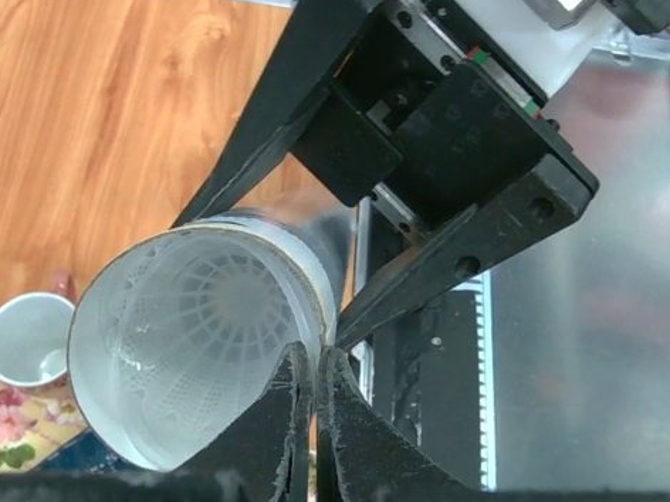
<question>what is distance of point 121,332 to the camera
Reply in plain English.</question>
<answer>16.8 centimetres from the camera.</answer>
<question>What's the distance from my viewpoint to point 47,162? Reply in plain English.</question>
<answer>Looks like 57.6 centimetres.</answer>
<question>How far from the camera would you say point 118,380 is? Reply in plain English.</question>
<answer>Around 16.8 centimetres.</answer>
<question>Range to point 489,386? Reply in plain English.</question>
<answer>I'd say 54.4 centimetres.</answer>
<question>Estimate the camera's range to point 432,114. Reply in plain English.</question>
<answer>It's roughly 21.3 centimetres from the lens.</answer>
